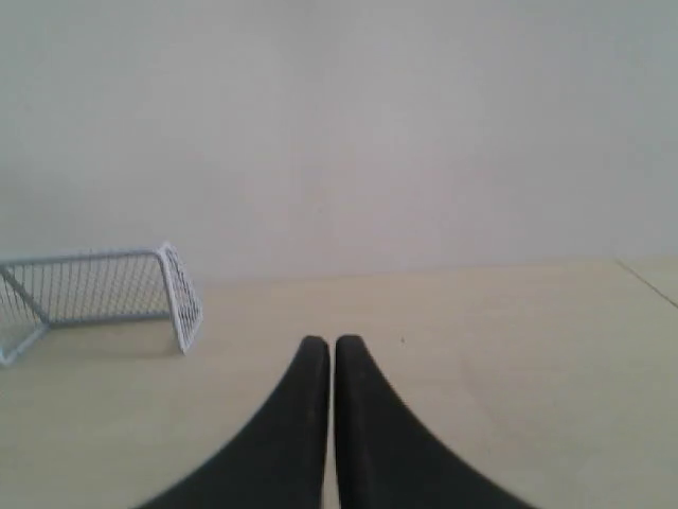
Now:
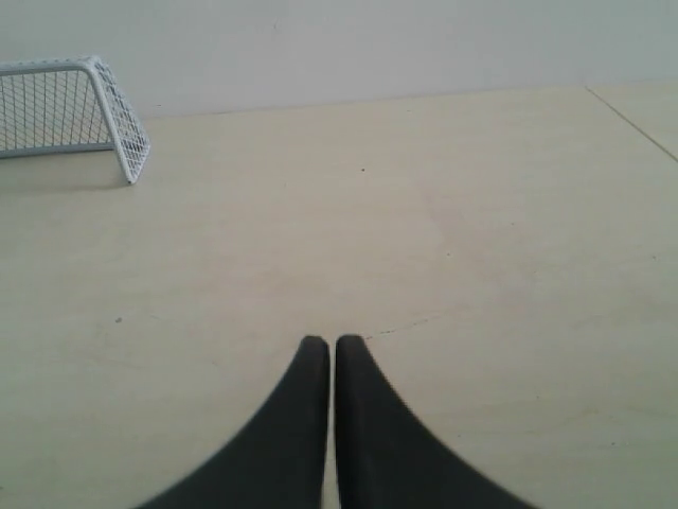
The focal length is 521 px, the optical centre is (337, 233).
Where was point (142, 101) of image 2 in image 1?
[197, 272]
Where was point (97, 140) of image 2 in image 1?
[155, 310]
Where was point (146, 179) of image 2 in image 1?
[197, 346]
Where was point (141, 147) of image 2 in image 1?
[195, 317]
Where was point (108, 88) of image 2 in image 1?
[173, 267]
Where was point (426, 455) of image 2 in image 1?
on the gripper
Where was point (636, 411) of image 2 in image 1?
out of view
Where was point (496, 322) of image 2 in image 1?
out of view
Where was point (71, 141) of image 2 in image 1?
[132, 310]
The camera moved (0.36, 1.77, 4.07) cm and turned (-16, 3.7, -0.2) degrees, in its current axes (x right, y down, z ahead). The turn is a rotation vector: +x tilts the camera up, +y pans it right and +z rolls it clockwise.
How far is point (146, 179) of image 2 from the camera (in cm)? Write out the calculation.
Match in image 1: (197, 346)
Lens distortion: small
Without the rotation = (197, 346) rotated by (16, -3.7, 0.2) degrees = (163, 199)
Disparity in y = 199 - 179 = 20 px
Pixels from centre = 199 - 233 = -34 px
Depth = (focal length · move down - pixels from centre · move ahead) / disparity = (521 · 1.77 - (-34) · 4.07) / 20 = (922.17 - (-138.38)) / 20 = 1060.55 / 20 = 53.0 cm
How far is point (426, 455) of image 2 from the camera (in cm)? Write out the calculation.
Match in image 1: it moves with the camera, so can't triangulate
Depth by eye ≈ 7.2 cm
